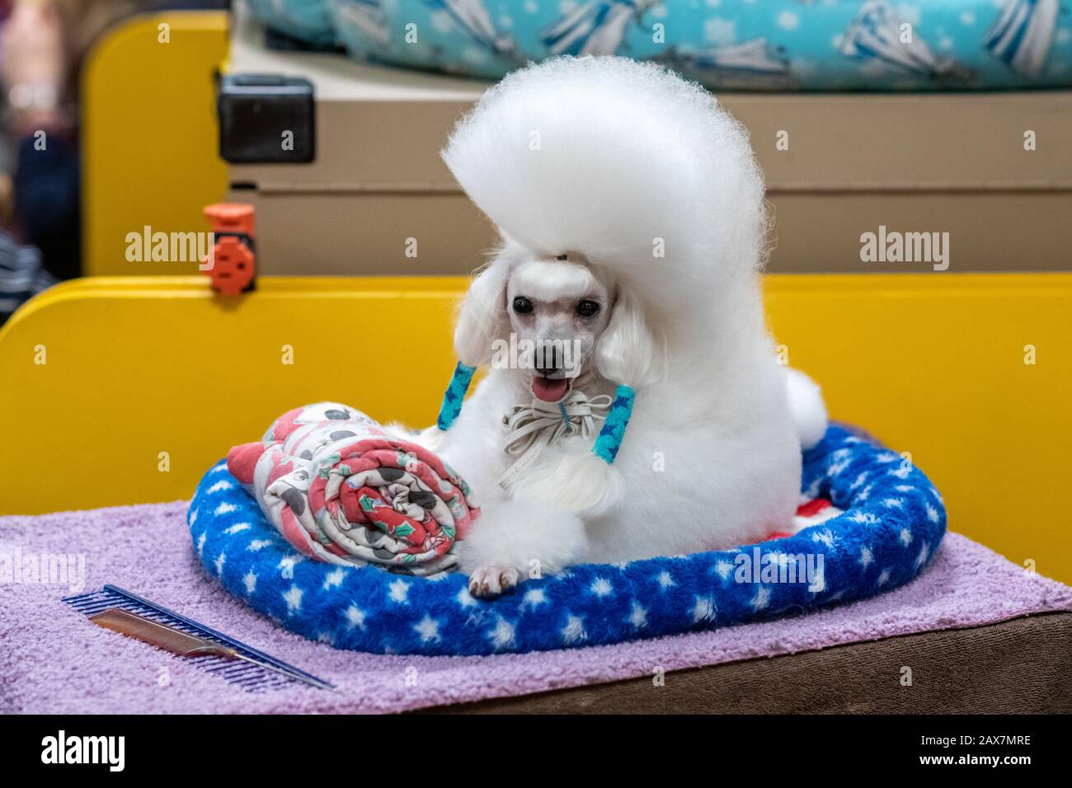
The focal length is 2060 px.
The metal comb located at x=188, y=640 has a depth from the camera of 138 cm.
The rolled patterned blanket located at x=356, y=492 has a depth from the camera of 137 cm.
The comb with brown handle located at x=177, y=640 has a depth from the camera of 138 cm.
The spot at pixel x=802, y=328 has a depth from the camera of 176 cm.
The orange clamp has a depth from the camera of 172 cm.
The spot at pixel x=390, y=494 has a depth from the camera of 138 cm.
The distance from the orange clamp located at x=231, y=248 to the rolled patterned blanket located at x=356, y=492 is 41 cm.
